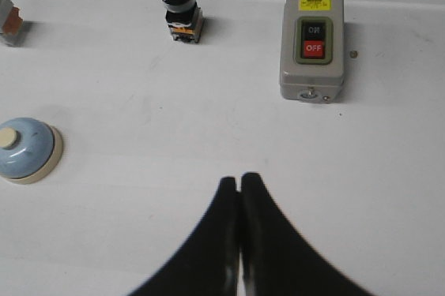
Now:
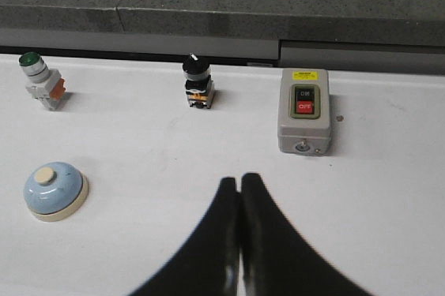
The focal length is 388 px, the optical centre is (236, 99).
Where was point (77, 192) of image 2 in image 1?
[49, 153]
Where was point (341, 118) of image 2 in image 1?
[355, 53]
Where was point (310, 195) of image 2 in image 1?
[316, 151]
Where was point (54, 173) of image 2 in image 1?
[18, 134]
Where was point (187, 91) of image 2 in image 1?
[169, 24]
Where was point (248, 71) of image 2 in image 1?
out of view
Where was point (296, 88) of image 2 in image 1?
[304, 21]
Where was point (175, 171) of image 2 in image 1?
[160, 123]
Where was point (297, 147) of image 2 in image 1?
[303, 95]
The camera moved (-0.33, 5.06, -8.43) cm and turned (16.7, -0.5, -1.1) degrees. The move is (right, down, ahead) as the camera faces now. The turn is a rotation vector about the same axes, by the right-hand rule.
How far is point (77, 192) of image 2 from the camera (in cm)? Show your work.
Match in image 1: (49, 153)
Lens distortion: small
Without the rotation = (49, 153) rotated by (-16.7, 0.5, 1.1) degrees = (35, 272)
Shift in y = 272 - 192 = 80 px
Pixels from centre = 272 - 99 = 173 px
Depth = (focal length * move down - pixels from centre * move ahead) / shift = (388 * 5.06 - 173 * (-8.43)) / 80 = (1963.28 - (-1458.39)) / 80 = 3421.67 / 80 = 42.8 cm
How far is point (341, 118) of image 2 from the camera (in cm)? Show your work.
Match in image 1: (355, 53)
Lens distortion: small
Without the rotation = (355, 53) rotated by (-16.7, 0.5, 1.1) degrees = (360, 169)
Shift in y = 169 - 118 = 51 px
Pixels from centre = 169 - 99 = 70 px
Depth = (focal length * move down - pixels from centre * move ahead) / shift = (388 * 5.06 - 70 * (-8.43)) / 51 = (1963.28 - (-590.1)) / 51 = 2553.38 / 51 = 50.1 cm
